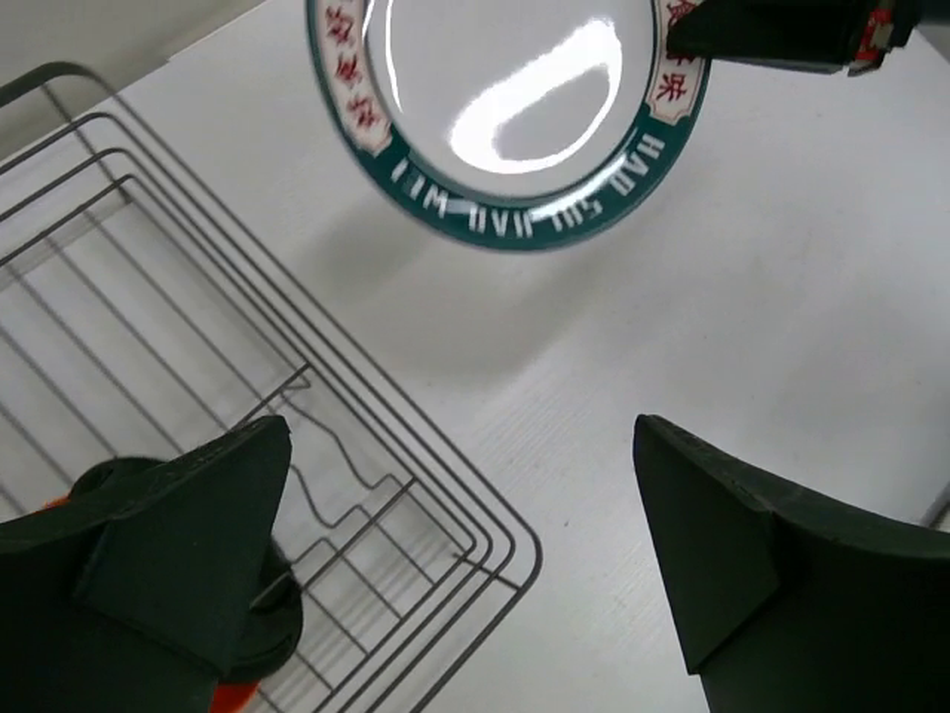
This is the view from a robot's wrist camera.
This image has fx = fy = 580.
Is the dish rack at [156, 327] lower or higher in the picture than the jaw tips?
In the picture, the dish rack at [156, 327] appears higher than the jaw tips.
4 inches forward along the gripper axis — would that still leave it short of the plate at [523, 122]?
Yes
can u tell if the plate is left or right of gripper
Relative to the gripper, the plate is on the right.
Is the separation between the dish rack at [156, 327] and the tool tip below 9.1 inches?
No
